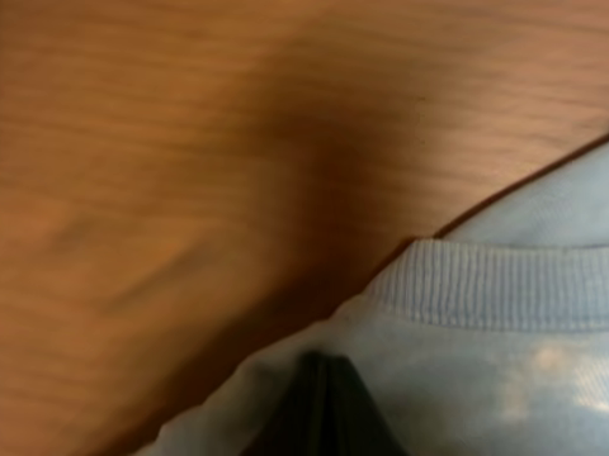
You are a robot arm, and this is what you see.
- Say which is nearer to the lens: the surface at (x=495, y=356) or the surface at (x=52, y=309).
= surface at (x=495, y=356)
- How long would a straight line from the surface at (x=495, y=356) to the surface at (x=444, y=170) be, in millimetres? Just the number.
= 41
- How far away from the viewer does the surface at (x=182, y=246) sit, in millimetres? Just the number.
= 103
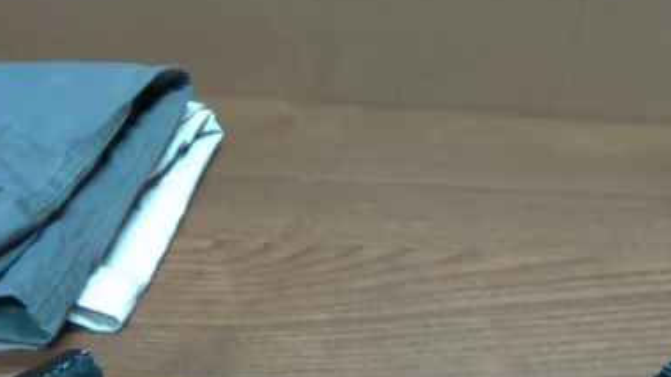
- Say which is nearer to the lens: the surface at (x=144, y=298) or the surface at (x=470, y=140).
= surface at (x=144, y=298)
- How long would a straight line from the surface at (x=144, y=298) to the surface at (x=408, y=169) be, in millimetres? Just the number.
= 245
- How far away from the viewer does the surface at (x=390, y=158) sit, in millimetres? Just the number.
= 516
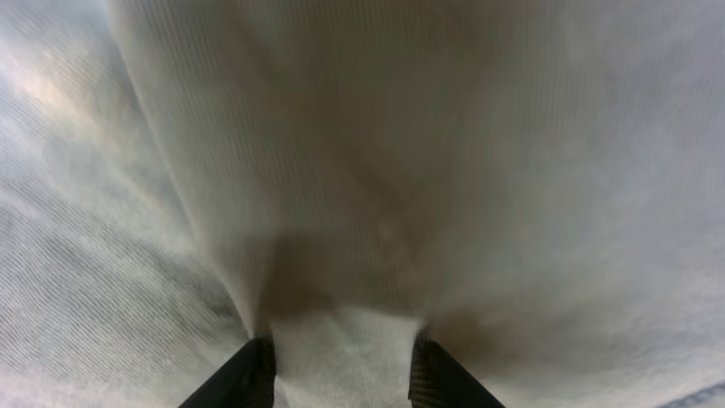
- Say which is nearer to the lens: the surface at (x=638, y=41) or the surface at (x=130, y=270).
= surface at (x=638, y=41)
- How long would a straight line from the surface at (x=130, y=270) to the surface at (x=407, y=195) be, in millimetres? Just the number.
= 67
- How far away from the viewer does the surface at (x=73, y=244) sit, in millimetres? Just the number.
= 96
